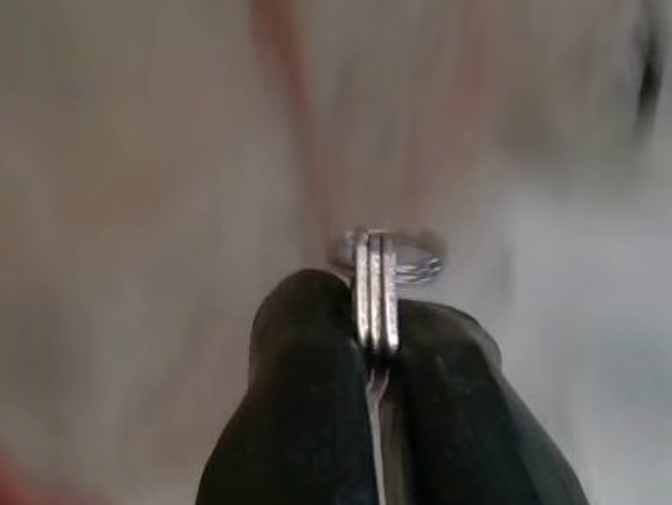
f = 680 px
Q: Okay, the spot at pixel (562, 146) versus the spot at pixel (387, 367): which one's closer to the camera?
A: the spot at pixel (387, 367)
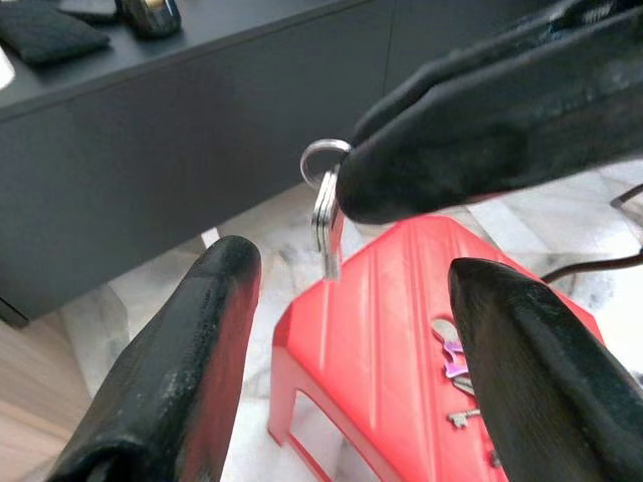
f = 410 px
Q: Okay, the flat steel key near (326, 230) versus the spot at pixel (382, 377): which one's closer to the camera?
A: the flat steel key near (326, 230)
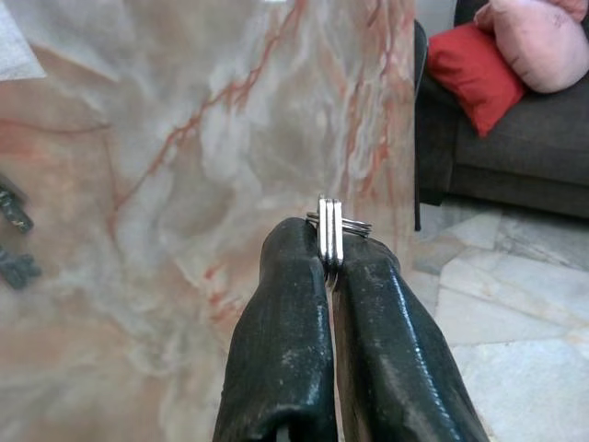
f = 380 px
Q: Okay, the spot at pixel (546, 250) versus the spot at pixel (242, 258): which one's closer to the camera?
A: the spot at pixel (242, 258)
